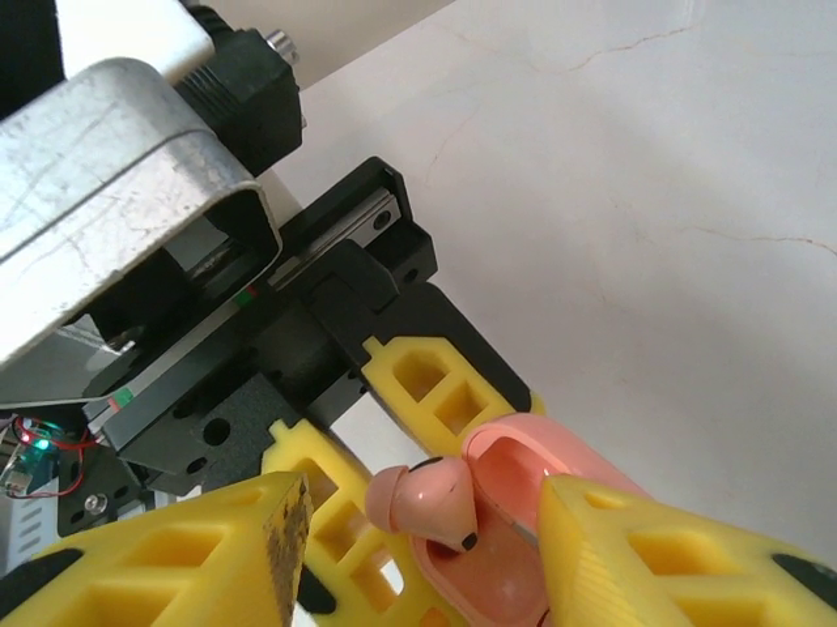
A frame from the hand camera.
Query: what side of the gripper is the glossy salmon-pink charging case seen at x=492, y=581 on, horizontally speaking, in this image? Answer in JSON.
Result: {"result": "right"}
Query: Toward the earbud seen at x=425, y=502, how far does the glossy salmon-pink charging case seen at x=492, y=581 need to go in each camera direction: left/right, up/down, forward/back? Measure in inches. Use signs: + is right and up and forward. Answer in JSON.
Result: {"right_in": -0.5, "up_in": 0.7, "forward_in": -0.3}
